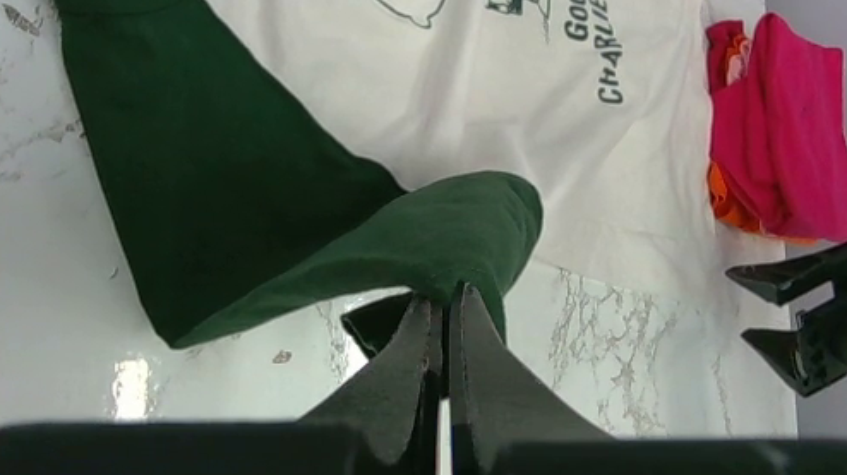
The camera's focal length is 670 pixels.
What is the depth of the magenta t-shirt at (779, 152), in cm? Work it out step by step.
True size ≈ 23.1 cm
Endpoints: (763, 15), (790, 240)
Apparent size = √((790 - 763)² + (240 - 15)²) = 227 px
Depth = focal length × true size / apparent size = 670 × 23.1 / 227 = 68.2 cm
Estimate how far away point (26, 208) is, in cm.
27.2
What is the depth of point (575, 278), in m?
0.522
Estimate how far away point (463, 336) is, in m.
0.112
